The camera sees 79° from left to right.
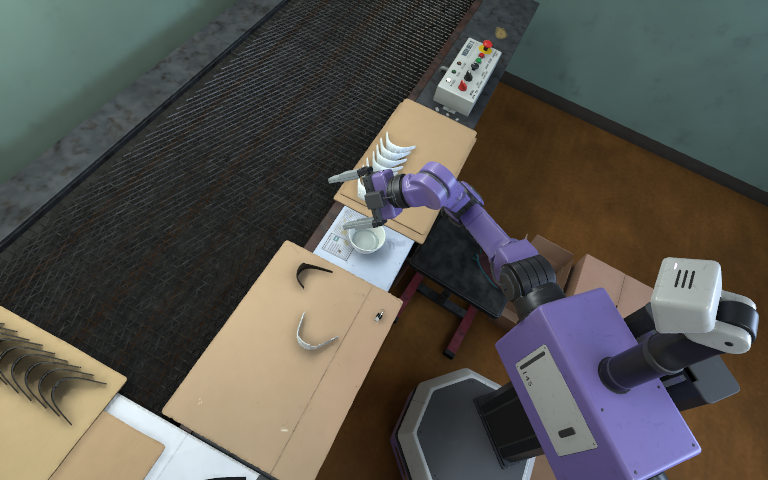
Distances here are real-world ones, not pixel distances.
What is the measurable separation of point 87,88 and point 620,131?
114.36 inches

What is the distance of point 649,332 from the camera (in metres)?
0.905

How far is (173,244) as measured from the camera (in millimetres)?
1332

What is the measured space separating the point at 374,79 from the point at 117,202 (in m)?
1.027

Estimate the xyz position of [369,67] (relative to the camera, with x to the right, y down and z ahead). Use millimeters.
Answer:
(-58, -692, 1871)

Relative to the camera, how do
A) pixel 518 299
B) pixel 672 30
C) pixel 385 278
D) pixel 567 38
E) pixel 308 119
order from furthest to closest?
pixel 567 38 → pixel 672 30 → pixel 308 119 → pixel 385 278 → pixel 518 299

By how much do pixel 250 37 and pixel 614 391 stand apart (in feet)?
5.698

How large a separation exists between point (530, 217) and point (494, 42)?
37.41 inches

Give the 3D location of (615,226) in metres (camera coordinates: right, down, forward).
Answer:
(1.306, -0.076, 2.630)

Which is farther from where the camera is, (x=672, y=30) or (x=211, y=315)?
(x=672, y=30)

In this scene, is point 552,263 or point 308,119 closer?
point 308,119

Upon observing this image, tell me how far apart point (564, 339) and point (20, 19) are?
5.324 feet

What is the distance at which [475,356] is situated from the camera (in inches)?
81.92

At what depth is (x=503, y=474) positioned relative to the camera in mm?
1609

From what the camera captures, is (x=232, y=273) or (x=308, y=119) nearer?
(x=232, y=273)

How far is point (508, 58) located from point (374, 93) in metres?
0.652

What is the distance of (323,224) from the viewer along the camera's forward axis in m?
1.420

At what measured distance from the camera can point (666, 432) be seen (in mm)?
827

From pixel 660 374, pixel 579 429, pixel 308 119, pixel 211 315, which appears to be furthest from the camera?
pixel 308 119

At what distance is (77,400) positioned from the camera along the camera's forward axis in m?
1.051

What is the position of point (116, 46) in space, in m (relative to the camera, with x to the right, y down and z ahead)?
(-0.941, -0.681, 1.640)

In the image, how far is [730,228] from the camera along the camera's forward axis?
2.789 metres

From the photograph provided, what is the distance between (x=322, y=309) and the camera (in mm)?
1272
